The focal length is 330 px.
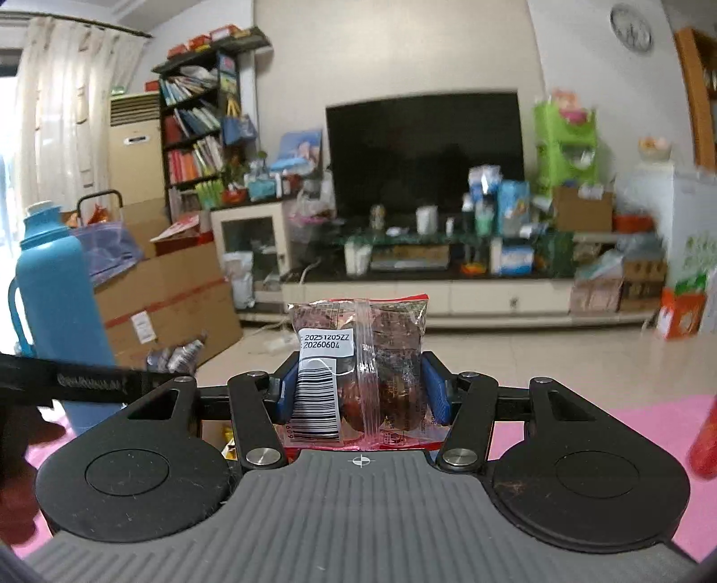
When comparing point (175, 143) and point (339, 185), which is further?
point (175, 143)

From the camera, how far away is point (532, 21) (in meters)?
1.422

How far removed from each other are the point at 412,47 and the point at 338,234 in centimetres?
130.3

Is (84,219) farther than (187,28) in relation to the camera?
No

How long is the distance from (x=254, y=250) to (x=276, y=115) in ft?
3.313

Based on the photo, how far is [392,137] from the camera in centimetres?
162.4

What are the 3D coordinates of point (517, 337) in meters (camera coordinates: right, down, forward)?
(0.704, 0.264, 1.427)

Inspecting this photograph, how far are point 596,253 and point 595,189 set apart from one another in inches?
12.17

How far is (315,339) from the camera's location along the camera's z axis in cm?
12.6

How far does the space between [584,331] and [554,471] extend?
1.692 metres

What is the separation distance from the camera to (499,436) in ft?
1.243

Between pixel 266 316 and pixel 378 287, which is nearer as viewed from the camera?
pixel 378 287

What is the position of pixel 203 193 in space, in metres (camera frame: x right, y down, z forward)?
(-1.080, -0.577, 1.979)

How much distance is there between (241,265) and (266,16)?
189.1 cm

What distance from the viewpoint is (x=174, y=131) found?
1.943 m

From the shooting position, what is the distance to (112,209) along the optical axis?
1.606m

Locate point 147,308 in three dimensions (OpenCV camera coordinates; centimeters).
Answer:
(-96.8, 12.1, 125.0)

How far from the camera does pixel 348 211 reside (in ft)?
5.951

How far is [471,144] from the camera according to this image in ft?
4.973

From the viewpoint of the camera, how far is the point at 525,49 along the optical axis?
154.0 cm

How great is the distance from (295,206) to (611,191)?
5.319 ft
